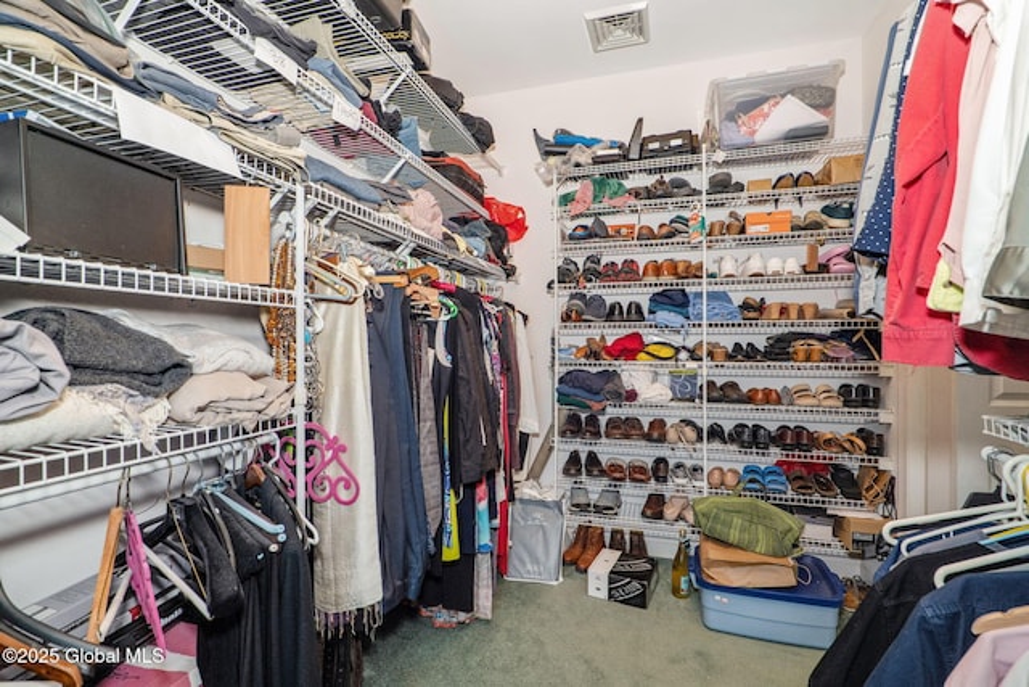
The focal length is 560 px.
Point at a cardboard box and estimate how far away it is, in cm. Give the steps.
Position in the image: (623, 578)
Endpoints: (589, 571), (656, 584)
Size in the image = √((656 − 589)² + (584 − 571)²) = 68 px
Real size ≈ 27.4 cm
Distance = focal length × real size ÷ size in the image = 560 × 27.4 ÷ 68 = 225.6 cm
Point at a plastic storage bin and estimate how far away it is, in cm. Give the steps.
Position in the image: (775, 607)
Endpoints: (701, 605), (838, 608)
Size in the image = √((838 − 701)² + (608 − 605)²) = 137 px
Real size ≈ 47.9 cm
Distance = focal length × real size ÷ size in the image = 560 × 47.9 ÷ 137 = 195.8 cm
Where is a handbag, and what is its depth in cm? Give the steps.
Position in the image: (748, 523)
Endpoints: (693, 507), (799, 539)
Size in the image = √((799 − 693)² + (539 − 507)²) = 111 px
Real size ≈ 40.8 cm
Distance = focal length × real size ÷ size in the image = 560 × 40.8 ÷ 111 = 205.8 cm
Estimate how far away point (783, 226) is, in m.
2.418
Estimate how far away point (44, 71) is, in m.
0.950
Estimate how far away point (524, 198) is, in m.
2.971
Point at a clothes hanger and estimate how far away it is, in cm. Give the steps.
Position in the image: (949, 514)
Endpoints: (883, 538), (1016, 486)
Size in the image = √((1016 − 883)² + (538 − 486)²) = 143 px
Real size ≈ 30.4 cm
Distance = focal length × real size ÷ size in the image = 560 × 30.4 ÷ 143 = 119.0 cm
